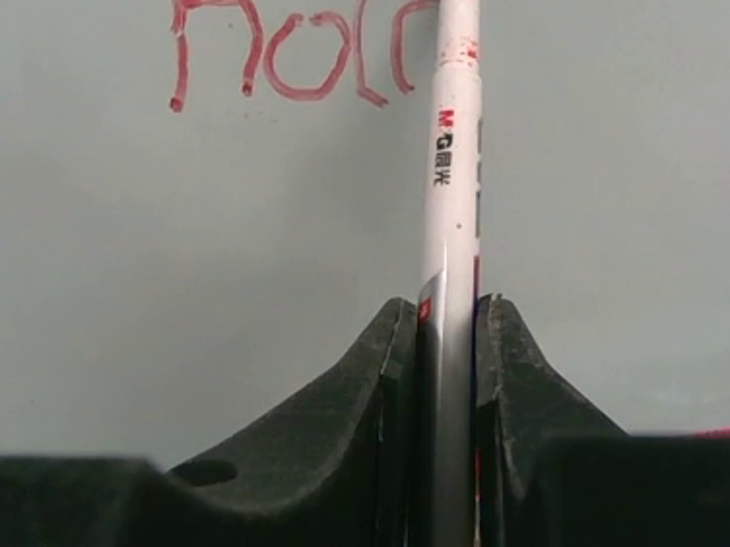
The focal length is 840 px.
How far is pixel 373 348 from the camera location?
12.0 centimetres

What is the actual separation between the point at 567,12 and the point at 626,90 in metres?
0.03

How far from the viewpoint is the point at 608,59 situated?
0.19m

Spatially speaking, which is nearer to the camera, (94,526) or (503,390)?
(94,526)

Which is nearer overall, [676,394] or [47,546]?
[47,546]

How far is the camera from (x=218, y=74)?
189 millimetres

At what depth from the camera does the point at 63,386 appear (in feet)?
0.92

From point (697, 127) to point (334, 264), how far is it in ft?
0.35

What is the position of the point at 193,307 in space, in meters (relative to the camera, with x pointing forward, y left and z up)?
(0.252, 0.048, -0.009)

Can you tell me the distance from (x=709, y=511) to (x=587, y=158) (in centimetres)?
19.2

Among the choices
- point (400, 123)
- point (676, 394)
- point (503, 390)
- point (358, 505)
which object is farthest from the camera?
point (676, 394)

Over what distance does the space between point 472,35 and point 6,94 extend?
10.2cm

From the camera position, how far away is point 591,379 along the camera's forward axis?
304mm

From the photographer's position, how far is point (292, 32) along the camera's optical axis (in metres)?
0.18

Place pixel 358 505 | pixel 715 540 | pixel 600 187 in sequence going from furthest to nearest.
pixel 600 187 → pixel 358 505 → pixel 715 540

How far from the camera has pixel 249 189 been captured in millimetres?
217

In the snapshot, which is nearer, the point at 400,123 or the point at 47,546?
the point at 47,546

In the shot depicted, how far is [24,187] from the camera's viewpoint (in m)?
0.21

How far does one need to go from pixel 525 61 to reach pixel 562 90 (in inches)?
0.52

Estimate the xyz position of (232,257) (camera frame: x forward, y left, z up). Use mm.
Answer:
(236, 35, 5)

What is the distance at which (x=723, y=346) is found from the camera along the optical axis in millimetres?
295

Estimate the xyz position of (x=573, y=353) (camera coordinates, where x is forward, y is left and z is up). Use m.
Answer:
(0.288, -0.073, -0.028)
